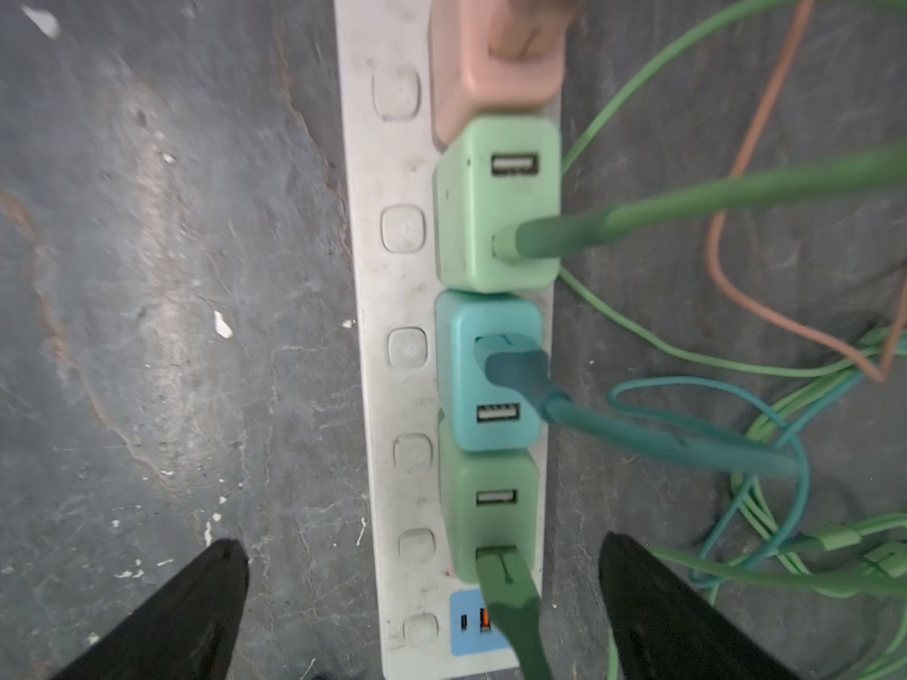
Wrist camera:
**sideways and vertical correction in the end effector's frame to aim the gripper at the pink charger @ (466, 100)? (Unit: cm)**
1.2 cm right, 9.4 cm up

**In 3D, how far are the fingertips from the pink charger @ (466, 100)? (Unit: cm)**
10.4 cm

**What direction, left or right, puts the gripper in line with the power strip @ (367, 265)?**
left

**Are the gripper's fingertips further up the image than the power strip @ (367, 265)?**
no

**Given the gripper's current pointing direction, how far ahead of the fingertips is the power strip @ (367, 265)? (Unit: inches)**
2.9 in

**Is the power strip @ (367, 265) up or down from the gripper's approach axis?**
up

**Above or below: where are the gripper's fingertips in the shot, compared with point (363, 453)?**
below

